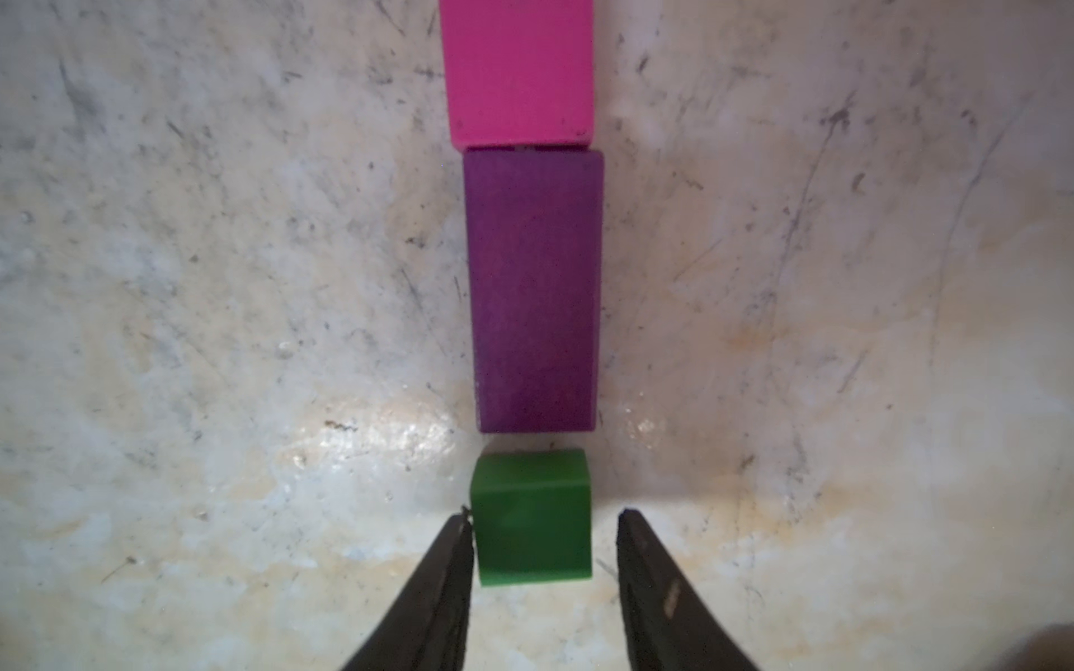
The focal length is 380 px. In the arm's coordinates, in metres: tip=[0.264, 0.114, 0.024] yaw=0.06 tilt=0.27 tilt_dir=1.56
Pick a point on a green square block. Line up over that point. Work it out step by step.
Green square block: pixel (531, 504)
Where the gripper would land: (540, 546)
Offset right in the image ~ -0.002 m
Offset up in the image ~ 0.011 m
Image right, in the arm's axes = (cos(yaw), sin(yaw)) = (cos(0.06), sin(0.06)) = (0.998, 0.060)
Image up, in the arm's axes = (-sin(yaw), cos(yaw)) = (-0.060, 0.998)
Move = offset right * image right + offset up * image up = -0.002 * (0.998, 0.060) + 0.011 * (-0.060, 0.998) = (-0.003, 0.011) m
Goal = tip + move = (0.264, 0.114) + (-0.003, 0.011) = (0.261, 0.125) m
Distance to move = sqrt((-0.003)**2 + 0.011**2) = 0.011 m
Lined up already (within 0.02 m)? 0.011 < 0.02, so yes
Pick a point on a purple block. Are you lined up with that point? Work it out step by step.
Purple block: pixel (535, 194)
Where the gripper would land: (540, 546)
Offset right in the image ~ -0.002 m
Offset up in the image ~ 0.079 m
Image right, in the arm's axes = (cos(yaw), sin(yaw)) = (cos(0.06), sin(0.06)) = (0.998, 0.060)
Image up, in the arm's axes = (-sin(yaw), cos(yaw)) = (-0.060, 0.998)
Move = offset right * image right + offset up * image up = -0.002 * (0.998, 0.060) + 0.079 * (-0.060, 0.998) = (-0.007, 0.079) m
Goal = tip + move = (0.264, 0.114) + (-0.007, 0.079) = (0.257, 0.193) m
Distance to move = sqrt((-0.007)**2 + 0.079**2) = 0.079 m
Lined up (within 0.02 m)? 0.079 >= 0.02, so no
